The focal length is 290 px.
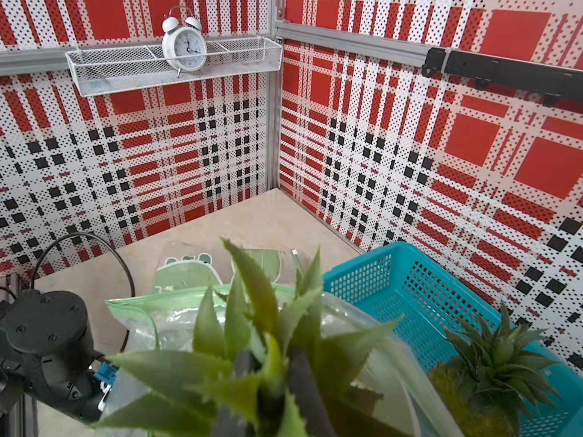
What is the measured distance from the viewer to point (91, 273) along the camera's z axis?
651mm

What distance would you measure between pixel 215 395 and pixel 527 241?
0.610 m

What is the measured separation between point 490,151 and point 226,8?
62.0cm

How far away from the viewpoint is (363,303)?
0.657m

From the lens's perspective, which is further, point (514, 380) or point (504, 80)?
point (504, 80)

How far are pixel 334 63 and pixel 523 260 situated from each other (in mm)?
521

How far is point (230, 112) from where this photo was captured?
0.801 metres

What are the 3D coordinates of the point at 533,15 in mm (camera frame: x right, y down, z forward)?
(323, -256, 408)

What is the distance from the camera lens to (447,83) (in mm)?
516

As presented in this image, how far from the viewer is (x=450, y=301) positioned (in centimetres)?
60.1

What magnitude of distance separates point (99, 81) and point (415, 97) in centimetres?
58.9

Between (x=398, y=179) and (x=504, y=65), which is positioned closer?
(x=504, y=65)

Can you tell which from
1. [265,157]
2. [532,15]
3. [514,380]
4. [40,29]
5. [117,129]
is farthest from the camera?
[265,157]

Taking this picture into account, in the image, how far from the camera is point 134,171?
69.8 cm

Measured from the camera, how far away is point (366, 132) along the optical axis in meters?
0.683

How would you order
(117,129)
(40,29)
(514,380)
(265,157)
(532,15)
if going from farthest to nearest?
(265,157), (117,129), (40,29), (532,15), (514,380)

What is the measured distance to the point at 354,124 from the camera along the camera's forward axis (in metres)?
0.697

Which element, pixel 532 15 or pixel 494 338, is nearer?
pixel 494 338

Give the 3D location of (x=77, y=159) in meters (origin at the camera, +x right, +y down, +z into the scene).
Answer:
(-0.482, -0.123, 0.600)

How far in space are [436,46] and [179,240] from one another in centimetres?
68.7

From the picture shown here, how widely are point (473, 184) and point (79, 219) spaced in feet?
2.832

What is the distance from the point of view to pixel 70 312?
0.255 m

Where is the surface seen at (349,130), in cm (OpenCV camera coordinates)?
(13.9, -20.2, 71.5)
